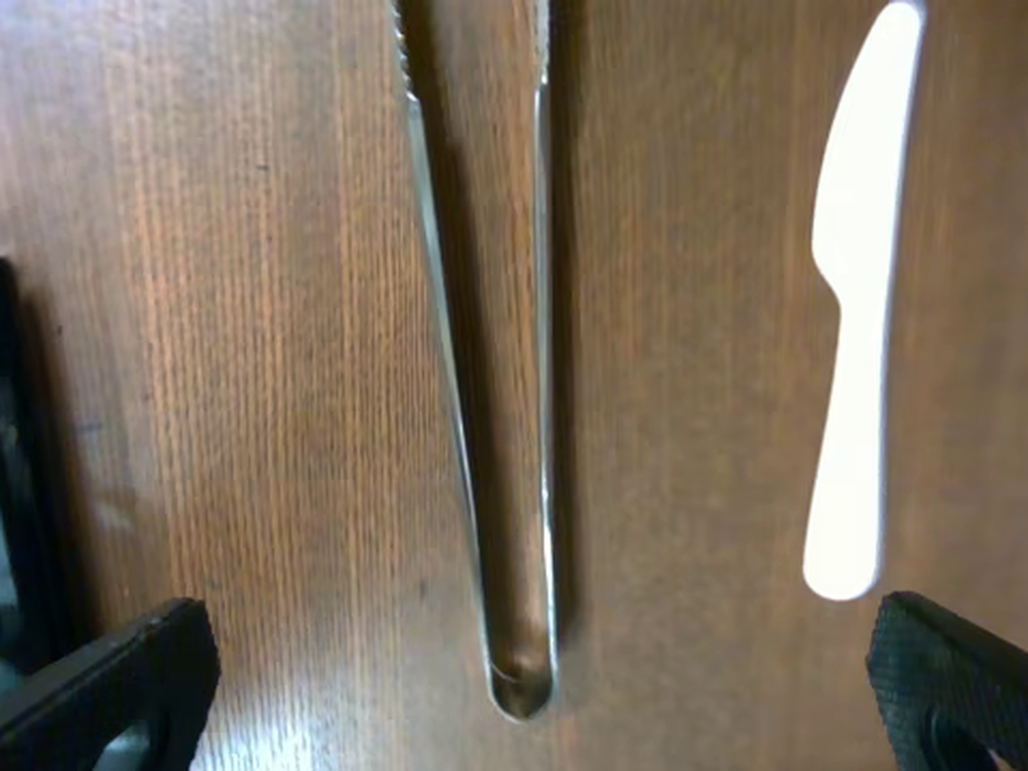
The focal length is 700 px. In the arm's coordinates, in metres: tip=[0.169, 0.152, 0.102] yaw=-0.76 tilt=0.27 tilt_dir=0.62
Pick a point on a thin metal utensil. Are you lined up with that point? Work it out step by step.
Thin metal utensil: at (519, 686)
Going straight down, the gripper lands at: (524, 425)
Offset right in the image ≈ -0.001 m
Offset up in the image ≈ -0.089 m
Image right, in the arm's axes = (cos(yaw), sin(yaw)) = (cos(-0.76), sin(-0.76)) = (0.725, -0.689)
Image up, in the arm's axes = (-sin(yaw), cos(yaw)) = (0.689, 0.725)
Move = offset right * image right + offset up * image up = -0.001 * (0.725, -0.689) + (-0.089) * (0.689, 0.725) = (-0.062, -0.064) m
Goal = tip + move = (0.169, 0.152) + (-0.062, -0.064) = (0.107, 0.088) m
Distance to move = sqrt((-0.062)^2 + (-0.064)^2) = 0.089 m
Lined up (within 0.02 m)? 0.089 >= 0.02, so no
